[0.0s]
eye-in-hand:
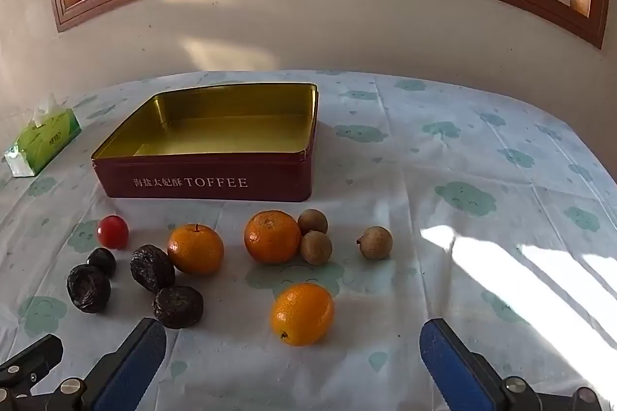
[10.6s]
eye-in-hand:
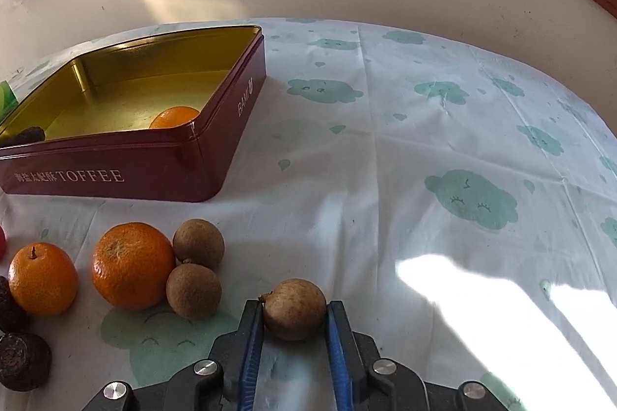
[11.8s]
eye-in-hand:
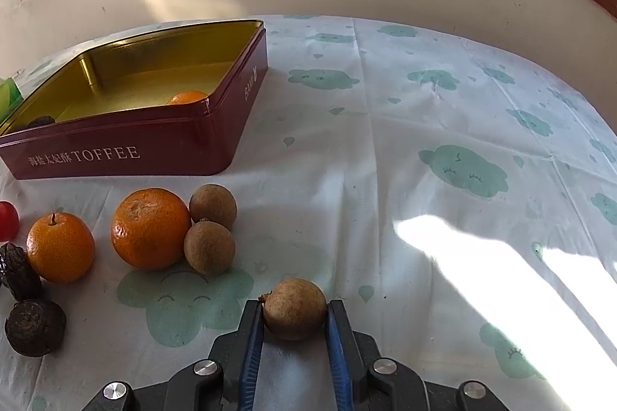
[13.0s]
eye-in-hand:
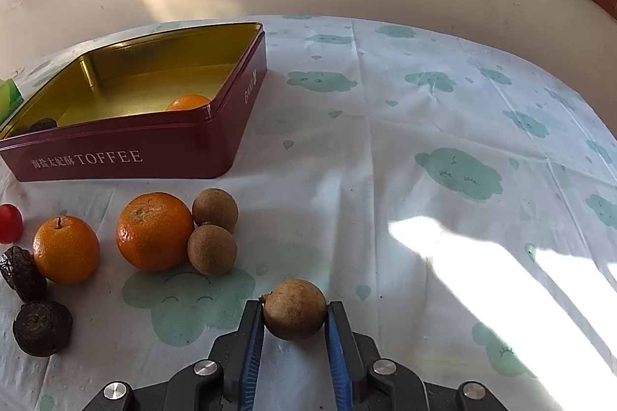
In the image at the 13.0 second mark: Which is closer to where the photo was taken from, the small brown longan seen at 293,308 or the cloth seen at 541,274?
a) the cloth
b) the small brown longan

b) the small brown longan

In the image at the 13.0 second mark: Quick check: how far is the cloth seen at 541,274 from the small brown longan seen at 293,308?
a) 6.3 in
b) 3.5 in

a) 6.3 in

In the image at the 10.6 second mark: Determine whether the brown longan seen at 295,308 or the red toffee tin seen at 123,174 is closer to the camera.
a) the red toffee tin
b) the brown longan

b) the brown longan

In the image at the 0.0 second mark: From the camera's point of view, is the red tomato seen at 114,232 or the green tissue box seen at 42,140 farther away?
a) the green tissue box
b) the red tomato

a) the green tissue box

